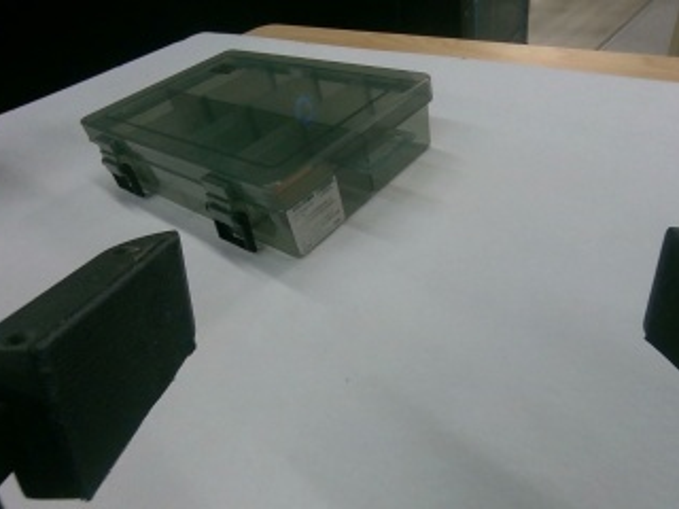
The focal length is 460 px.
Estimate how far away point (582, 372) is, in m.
0.17
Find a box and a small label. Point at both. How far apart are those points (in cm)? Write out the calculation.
Box: pixel (266, 138), depth ≈ 25.1 cm
Small label: pixel (315, 217), depth ≈ 23.2 cm
Difference in the image plane ≈ 5.3 cm
Depth difference = 25.1 - 23.2 = 1.9 cm
Total distance = sqrt(difference in the image plane^2 + depth difference^2) = sqrt(5.3^2 + 1.9^2) = 5.6 cm
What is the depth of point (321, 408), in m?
0.17
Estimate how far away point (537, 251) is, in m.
0.22
